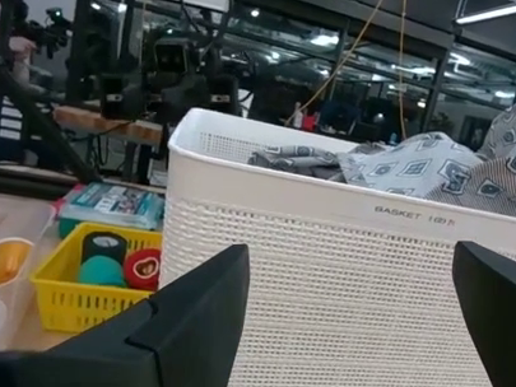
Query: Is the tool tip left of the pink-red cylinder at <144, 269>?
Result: No
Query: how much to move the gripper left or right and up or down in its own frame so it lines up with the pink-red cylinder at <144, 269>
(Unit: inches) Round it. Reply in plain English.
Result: Aligning the claw with the pink-red cylinder at <144, 269> in the gripper's own frame takes 7 inches left and 6 inches down.
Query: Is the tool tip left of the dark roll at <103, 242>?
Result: No
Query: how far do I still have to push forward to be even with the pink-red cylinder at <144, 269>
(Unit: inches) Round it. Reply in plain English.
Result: Only counting the approach direction, the pink-red cylinder at <144, 269> is forward of the fingertip plane by 10 inches.
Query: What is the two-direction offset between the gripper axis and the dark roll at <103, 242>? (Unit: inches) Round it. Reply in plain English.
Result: In the end effector's frame, pointing the fingers straight at the dark roll at <103, 242> calls for a shift of 10 inches left and 6 inches down.
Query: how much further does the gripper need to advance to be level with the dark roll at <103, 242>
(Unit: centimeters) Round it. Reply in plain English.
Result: Only counting the approach direction, the dark roll at <103, 242> is forward of the fingertip plane by 31 centimeters.
